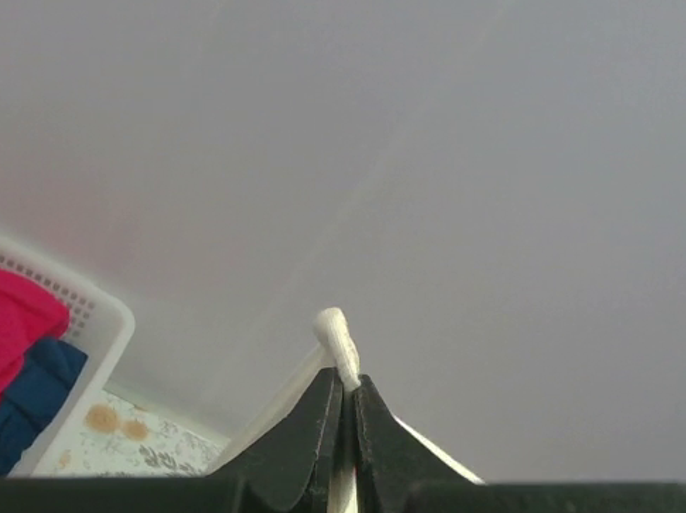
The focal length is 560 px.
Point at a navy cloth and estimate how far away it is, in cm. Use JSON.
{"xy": [36, 394], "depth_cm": 54.8}
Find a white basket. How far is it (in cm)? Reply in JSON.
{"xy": [101, 328], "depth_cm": 62.8}
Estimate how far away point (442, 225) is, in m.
0.557
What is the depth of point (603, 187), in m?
0.520
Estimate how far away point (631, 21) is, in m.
0.443
